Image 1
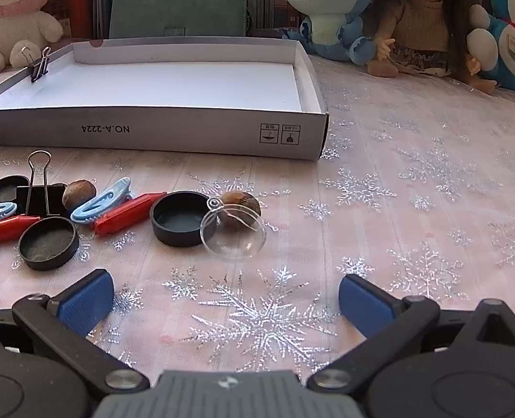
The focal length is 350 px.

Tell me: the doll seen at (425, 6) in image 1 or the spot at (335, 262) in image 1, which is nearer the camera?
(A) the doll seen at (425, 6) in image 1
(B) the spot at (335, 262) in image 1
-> B
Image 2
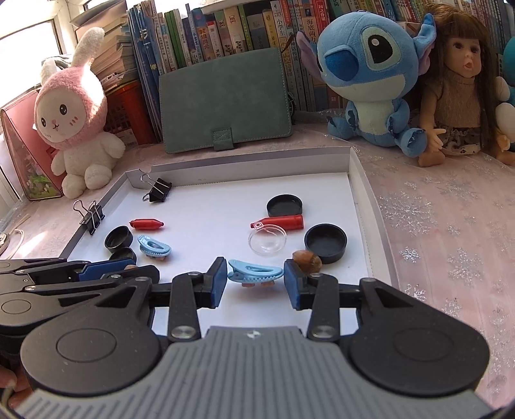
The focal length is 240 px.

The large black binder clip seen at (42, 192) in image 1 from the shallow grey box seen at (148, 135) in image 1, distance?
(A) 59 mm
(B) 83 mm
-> B
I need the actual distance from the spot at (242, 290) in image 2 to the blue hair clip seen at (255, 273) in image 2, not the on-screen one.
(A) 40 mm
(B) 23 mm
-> A
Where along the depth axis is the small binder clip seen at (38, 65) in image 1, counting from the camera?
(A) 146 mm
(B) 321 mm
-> B
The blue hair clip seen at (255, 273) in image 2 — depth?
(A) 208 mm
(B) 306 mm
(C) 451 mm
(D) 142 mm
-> D
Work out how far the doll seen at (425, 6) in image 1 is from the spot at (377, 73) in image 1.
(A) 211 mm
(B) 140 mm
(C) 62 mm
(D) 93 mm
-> B
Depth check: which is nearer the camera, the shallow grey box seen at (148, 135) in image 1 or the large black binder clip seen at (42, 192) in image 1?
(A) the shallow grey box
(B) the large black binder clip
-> B
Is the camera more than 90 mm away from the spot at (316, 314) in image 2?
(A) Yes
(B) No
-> B
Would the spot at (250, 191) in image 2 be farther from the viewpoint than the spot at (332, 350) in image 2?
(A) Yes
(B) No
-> A
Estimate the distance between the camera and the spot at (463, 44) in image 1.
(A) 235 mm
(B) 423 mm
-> B
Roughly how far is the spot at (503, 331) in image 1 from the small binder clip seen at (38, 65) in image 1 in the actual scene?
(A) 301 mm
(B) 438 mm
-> B
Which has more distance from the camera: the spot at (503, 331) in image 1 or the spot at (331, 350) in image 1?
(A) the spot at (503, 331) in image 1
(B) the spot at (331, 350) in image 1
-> B
